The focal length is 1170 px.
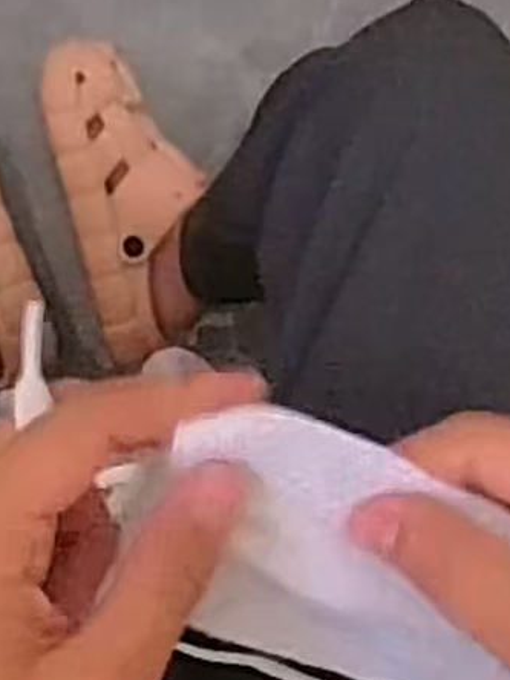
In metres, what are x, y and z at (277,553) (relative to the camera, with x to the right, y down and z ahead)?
(0.005, 0.047, 0.271)

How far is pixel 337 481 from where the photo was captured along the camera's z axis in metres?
0.262

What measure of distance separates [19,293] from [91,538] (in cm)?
58.2

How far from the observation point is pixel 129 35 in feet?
3.087

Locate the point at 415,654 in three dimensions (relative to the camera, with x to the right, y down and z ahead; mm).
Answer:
(39, 75, 289)

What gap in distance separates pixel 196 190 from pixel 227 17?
19.2 cm

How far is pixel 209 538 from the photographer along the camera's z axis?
0.260m

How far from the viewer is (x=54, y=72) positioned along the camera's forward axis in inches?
32.62

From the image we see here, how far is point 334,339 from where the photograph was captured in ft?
1.517

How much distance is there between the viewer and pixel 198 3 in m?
0.940

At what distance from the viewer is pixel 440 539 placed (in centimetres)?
25.0

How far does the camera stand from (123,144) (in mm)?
827

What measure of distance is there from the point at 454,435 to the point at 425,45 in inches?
10.50

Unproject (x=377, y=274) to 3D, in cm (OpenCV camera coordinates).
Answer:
(4.8, -2.6, 45.9)

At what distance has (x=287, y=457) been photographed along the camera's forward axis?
26.2cm

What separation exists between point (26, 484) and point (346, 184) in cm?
26.4
